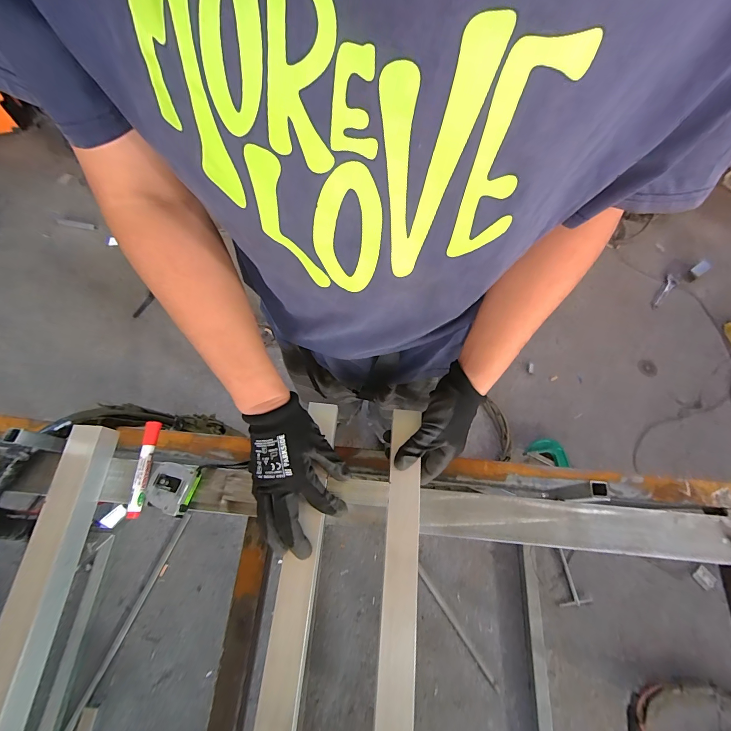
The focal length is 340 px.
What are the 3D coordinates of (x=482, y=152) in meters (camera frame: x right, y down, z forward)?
(0.069, -0.125, 0.202)

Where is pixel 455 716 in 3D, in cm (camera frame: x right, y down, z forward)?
(27.3, 106.5, 104.5)

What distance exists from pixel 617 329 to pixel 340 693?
5.651ft

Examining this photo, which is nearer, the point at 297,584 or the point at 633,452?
the point at 297,584

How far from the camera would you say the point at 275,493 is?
399 millimetres

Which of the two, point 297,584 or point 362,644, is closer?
point 297,584

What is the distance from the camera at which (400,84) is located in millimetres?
175

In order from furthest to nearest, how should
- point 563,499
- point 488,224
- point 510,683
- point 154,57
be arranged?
point 510,683 > point 563,499 > point 488,224 > point 154,57

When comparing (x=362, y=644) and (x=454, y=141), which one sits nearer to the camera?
(x=454, y=141)

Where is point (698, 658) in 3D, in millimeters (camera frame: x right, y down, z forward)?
(1056, 928, 1089)

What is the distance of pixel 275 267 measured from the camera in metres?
0.327

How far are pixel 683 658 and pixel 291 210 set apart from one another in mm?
1703

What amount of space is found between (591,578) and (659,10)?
1.524 metres

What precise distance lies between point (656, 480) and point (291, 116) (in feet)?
2.269

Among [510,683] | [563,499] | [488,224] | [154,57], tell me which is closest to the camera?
[154,57]

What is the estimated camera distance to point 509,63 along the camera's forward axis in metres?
0.166

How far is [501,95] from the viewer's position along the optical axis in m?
0.177

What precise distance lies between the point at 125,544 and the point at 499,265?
147.6 centimetres

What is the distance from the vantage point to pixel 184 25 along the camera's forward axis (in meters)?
0.163

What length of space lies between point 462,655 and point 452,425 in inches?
43.57

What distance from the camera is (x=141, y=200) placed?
12.02 inches

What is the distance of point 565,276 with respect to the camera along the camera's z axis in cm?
36.2

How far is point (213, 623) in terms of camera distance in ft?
3.718
